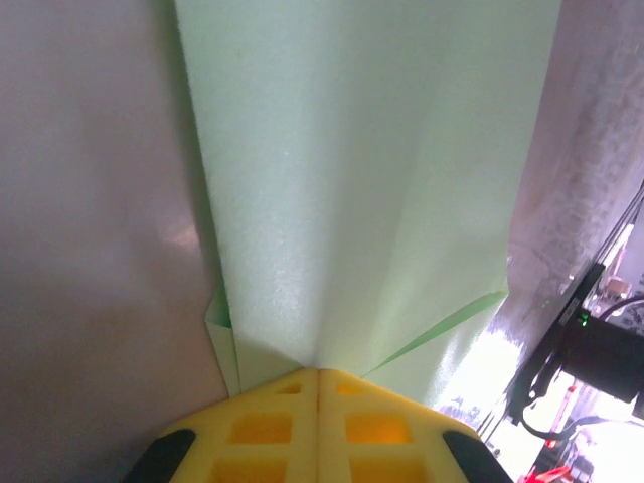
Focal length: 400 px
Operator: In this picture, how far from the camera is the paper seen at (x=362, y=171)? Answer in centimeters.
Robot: Maybe 7.9 centimeters.
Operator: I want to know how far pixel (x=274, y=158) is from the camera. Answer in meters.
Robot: Estimated at 0.062 meters.
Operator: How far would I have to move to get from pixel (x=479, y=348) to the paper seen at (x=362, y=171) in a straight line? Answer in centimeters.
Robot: Looks like 15.2 centimeters.
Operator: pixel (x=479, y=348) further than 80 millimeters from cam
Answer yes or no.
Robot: yes
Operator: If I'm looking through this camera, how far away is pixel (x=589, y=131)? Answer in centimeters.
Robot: 20.5 centimeters from the camera.
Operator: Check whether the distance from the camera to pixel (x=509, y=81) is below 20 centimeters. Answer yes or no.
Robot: yes
